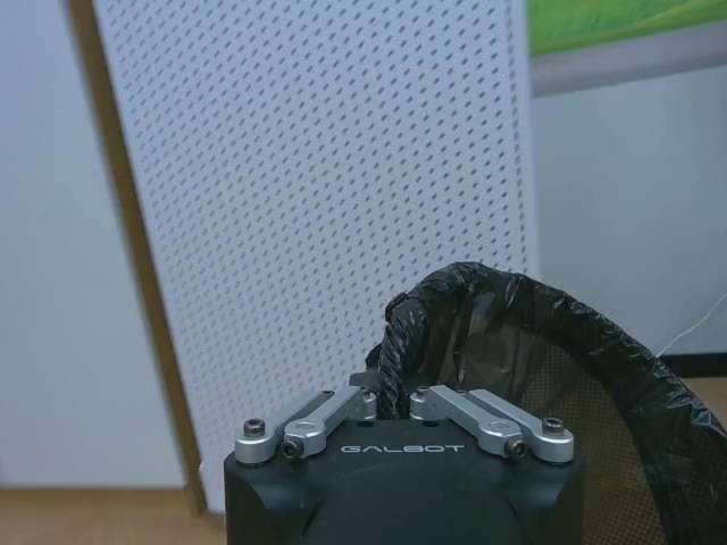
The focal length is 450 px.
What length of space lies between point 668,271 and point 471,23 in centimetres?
82.2

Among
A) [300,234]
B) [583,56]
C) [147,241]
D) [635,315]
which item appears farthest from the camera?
[635,315]

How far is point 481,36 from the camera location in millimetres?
539

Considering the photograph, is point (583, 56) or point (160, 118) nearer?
point (160, 118)

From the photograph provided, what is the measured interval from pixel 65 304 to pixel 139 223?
0.670 ft

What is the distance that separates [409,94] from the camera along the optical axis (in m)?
0.571

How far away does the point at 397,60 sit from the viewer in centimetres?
56.5

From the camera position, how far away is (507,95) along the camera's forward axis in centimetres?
54.9

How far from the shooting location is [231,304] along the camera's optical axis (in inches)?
27.50

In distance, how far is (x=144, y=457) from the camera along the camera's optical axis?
82.7 cm

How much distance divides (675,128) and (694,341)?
50.4 centimetres

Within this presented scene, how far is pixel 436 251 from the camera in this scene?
0.609m

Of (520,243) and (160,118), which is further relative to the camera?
(160,118)

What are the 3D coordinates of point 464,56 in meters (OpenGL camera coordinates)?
(0.121, 0.275, -0.547)

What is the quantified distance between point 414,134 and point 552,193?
0.584 metres

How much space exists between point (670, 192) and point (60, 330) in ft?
4.205

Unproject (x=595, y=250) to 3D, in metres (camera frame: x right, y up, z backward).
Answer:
(0.543, 0.068, -1.051)

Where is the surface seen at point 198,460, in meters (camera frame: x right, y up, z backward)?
(-0.316, -0.342, -0.837)

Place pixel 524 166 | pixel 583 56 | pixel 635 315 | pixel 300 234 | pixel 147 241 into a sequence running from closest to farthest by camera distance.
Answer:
pixel 524 166
pixel 300 234
pixel 147 241
pixel 583 56
pixel 635 315

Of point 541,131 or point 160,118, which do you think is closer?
point 160,118

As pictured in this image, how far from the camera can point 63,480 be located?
0.878 metres

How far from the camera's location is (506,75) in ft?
1.783

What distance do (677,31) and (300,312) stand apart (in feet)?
3.141
